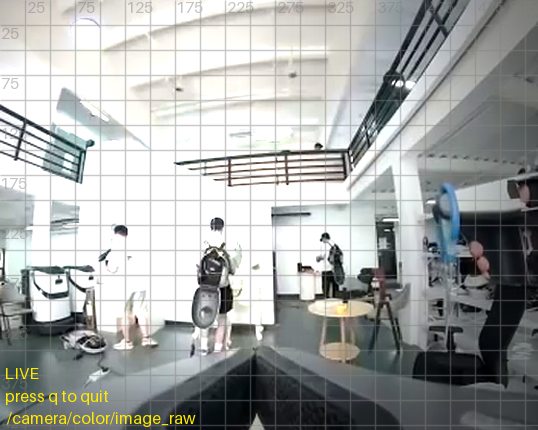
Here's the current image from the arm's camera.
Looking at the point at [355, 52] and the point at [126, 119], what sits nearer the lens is the point at [355, 52].
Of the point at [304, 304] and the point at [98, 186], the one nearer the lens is the point at [98, 186].
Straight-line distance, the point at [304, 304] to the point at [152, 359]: 12.1 feet.
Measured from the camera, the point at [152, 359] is 7.3 feet away.
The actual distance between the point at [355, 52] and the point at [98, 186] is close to 18.7 feet.
